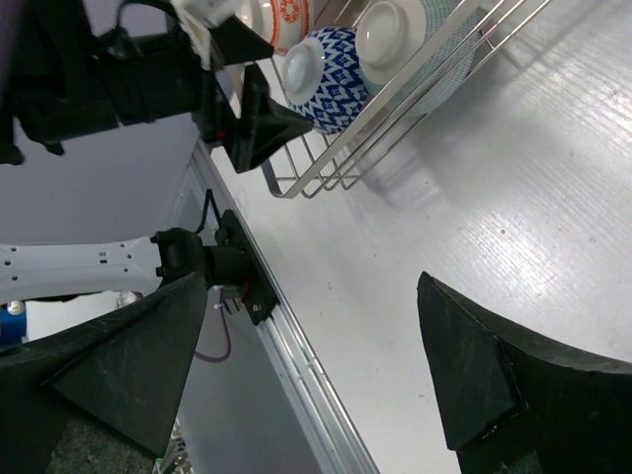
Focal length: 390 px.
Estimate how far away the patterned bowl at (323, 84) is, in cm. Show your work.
Actual size ≈ 10.3 cm
Edge pixels: (313, 32), (333, 132)
Apparent size = √((333 - 313)² + (132 - 32)²) = 102 px
Distance from the camera = focal length · actual size / apparent size = 390 · 10.3 / 102 = 39.4 cm
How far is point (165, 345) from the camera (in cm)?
11.2
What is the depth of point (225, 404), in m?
0.682
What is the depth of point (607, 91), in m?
0.268
